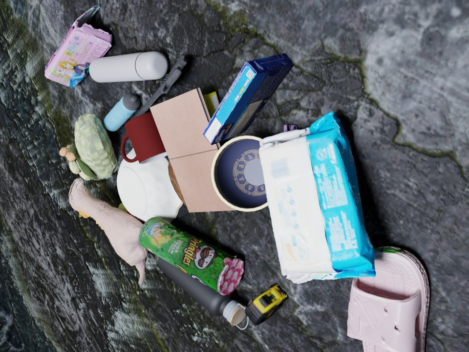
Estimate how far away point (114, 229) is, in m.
1.00
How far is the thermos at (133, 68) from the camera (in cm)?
88.9
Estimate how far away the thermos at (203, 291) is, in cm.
88.3
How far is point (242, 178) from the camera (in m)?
0.66
